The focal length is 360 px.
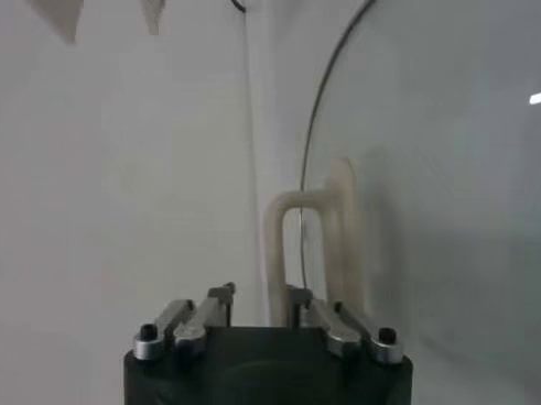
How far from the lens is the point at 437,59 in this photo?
0.551ft

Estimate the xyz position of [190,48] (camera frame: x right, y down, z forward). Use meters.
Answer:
(-0.129, -0.245, 0.570)

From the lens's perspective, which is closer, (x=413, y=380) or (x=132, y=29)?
(x=413, y=380)

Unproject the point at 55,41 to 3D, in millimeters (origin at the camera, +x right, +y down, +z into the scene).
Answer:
(-332, -249, 532)

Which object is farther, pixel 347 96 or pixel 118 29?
pixel 118 29

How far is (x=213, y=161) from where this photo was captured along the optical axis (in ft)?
1.895

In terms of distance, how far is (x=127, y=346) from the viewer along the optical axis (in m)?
0.554

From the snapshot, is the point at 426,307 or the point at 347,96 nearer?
the point at 426,307

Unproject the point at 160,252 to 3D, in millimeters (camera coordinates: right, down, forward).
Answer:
(-176, 79, 564)

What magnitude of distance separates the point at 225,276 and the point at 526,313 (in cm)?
48.3

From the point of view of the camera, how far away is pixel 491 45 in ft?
0.462

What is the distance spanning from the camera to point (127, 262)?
554 mm

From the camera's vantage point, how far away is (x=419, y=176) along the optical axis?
18.7 centimetres

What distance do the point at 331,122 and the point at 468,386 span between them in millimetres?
188

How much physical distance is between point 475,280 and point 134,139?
1.693 feet

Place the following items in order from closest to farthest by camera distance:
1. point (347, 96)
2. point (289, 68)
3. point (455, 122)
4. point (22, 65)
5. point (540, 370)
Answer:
point (540, 370) < point (455, 122) < point (347, 96) < point (289, 68) < point (22, 65)

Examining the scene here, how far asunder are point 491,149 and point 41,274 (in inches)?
23.58

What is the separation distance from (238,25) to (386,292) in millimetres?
505

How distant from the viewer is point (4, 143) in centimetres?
52.0

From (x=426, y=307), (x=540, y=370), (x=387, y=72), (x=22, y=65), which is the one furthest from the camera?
(x=22, y=65)

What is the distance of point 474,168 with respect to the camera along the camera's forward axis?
15.4 cm

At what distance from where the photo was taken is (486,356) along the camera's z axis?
0.153m

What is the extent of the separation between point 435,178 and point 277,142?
270 millimetres
